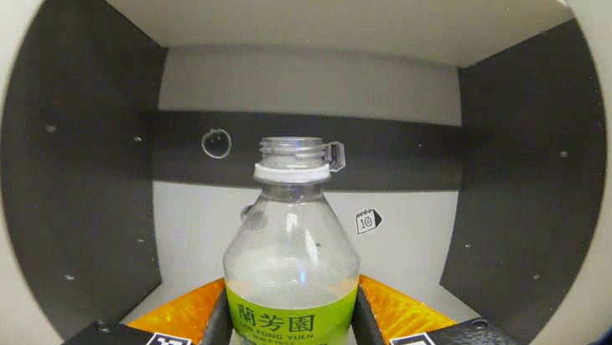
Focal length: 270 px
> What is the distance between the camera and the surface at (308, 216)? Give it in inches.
Approximately 4 inches.
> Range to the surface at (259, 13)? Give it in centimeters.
The depth is 25 centimeters.
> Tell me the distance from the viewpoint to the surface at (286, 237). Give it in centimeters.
It's roughly 10 centimeters from the lens.
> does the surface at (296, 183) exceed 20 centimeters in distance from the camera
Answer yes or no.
No.
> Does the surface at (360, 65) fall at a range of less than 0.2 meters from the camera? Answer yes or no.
No.
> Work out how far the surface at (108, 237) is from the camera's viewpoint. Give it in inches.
About 9 inches.
